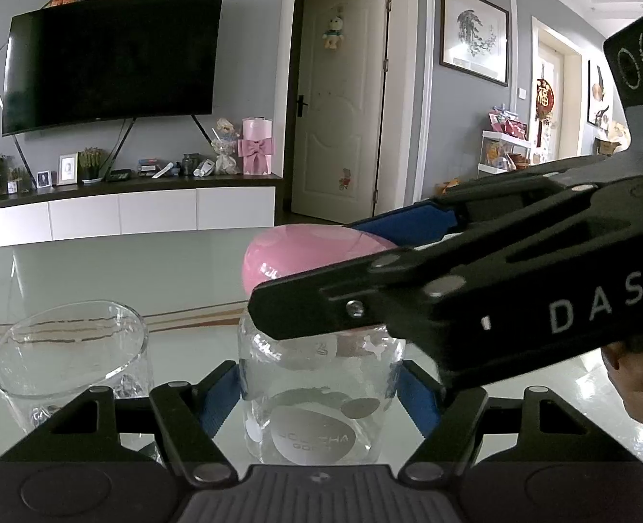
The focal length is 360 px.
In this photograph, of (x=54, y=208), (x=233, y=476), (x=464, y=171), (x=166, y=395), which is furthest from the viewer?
(x=464, y=171)

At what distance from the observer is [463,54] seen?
7.061 feet

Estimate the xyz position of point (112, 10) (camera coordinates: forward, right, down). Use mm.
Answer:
(1407, -1138, -1399)

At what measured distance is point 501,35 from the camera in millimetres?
2183

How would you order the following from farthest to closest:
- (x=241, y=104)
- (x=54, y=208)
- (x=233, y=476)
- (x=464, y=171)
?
1. (x=464, y=171)
2. (x=241, y=104)
3. (x=54, y=208)
4. (x=233, y=476)

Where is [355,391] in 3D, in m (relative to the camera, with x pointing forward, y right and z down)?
(0.112, 0.011, 0.042)

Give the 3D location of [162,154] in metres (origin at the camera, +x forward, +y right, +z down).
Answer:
(1.806, -0.866, -0.591)

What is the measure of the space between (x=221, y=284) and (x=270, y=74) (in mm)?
1767

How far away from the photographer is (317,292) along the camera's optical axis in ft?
0.32

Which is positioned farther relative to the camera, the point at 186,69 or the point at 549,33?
the point at 549,33

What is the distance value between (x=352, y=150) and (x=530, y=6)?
85.25 inches

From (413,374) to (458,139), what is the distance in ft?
8.59

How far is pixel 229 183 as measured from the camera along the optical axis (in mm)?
1642

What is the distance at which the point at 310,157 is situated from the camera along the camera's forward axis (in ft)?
9.47

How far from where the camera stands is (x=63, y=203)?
1.39 metres

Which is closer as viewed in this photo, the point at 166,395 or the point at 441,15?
the point at 166,395

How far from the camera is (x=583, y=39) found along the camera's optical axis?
2459 mm

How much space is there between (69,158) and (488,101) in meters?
2.81

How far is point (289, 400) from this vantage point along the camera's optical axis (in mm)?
115

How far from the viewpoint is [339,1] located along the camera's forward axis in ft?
7.39

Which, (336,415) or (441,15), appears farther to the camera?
(441,15)

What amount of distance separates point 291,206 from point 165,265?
2.62m

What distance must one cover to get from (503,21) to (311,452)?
3163 mm
